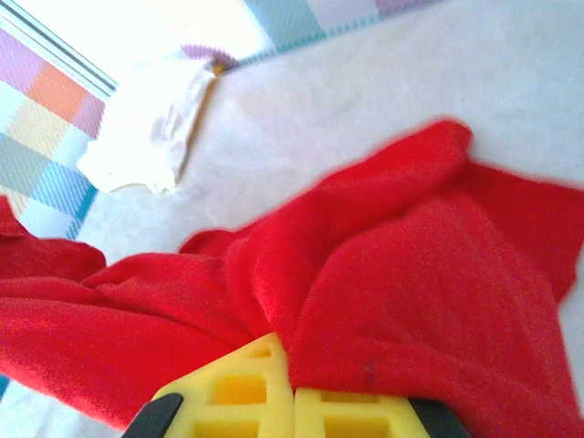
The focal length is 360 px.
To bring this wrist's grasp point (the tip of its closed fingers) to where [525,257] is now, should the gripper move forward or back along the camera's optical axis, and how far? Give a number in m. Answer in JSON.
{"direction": "forward", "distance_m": 0.150}

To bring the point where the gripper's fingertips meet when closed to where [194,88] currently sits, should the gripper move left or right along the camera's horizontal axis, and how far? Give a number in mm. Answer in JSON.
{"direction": "left", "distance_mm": 158}

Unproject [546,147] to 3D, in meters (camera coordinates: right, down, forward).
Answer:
(0.213, -0.060, 0.293)

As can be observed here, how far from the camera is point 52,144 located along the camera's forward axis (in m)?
0.715

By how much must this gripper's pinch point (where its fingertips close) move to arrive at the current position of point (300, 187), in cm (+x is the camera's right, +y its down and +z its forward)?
(1.4, -7.3, 32.6)

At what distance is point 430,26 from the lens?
416mm

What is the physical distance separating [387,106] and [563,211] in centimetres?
20.7

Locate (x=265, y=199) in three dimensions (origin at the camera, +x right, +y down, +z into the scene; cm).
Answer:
(-2.7, -2.6, 44.2)

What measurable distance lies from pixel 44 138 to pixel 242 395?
2.663 ft

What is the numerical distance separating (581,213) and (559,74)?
5.50 inches

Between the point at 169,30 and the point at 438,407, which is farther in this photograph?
the point at 169,30

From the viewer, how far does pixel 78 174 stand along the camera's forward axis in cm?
75.4

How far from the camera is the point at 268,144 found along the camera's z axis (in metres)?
0.482

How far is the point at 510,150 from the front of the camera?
308 millimetres

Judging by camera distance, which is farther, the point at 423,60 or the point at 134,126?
the point at 134,126

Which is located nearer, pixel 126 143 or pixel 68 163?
pixel 126 143

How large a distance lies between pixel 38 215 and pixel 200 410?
2.598 ft

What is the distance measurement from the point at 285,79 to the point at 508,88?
11.70 inches

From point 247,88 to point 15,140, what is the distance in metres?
0.458

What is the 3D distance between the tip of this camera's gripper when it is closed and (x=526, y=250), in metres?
0.230

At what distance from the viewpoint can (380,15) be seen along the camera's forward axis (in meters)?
0.490

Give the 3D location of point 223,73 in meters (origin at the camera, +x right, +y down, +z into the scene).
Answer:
(-0.117, -0.265, 0.644)

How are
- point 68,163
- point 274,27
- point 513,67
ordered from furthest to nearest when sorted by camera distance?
1. point 68,163
2. point 274,27
3. point 513,67

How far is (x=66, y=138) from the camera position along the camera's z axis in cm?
73.6

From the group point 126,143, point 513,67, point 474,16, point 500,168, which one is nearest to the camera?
point 500,168

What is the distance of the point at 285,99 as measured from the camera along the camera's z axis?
505 millimetres

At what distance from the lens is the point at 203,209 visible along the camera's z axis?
50.0cm
